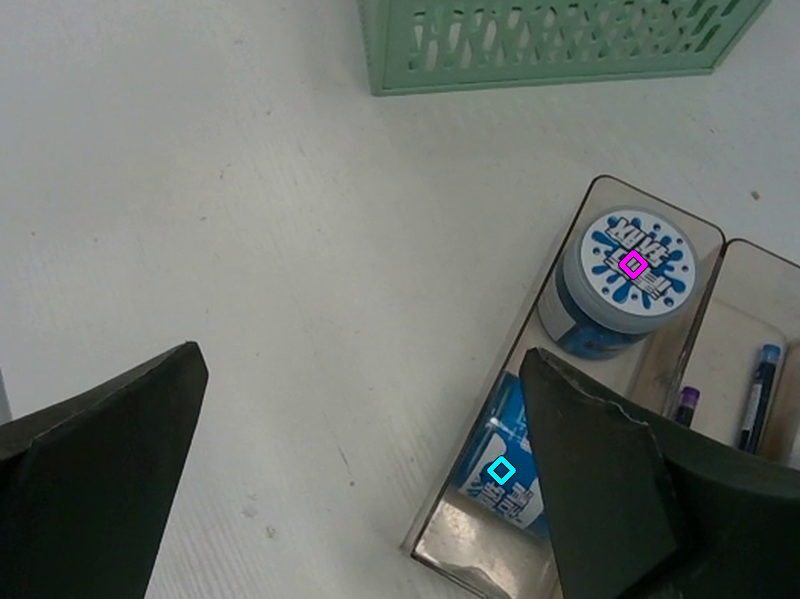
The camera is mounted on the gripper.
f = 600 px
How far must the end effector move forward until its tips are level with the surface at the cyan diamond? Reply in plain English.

I'd say 2.8 cm.

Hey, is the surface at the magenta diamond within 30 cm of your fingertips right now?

Yes.

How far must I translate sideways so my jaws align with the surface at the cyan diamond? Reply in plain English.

Just about 5.8 cm to the right.

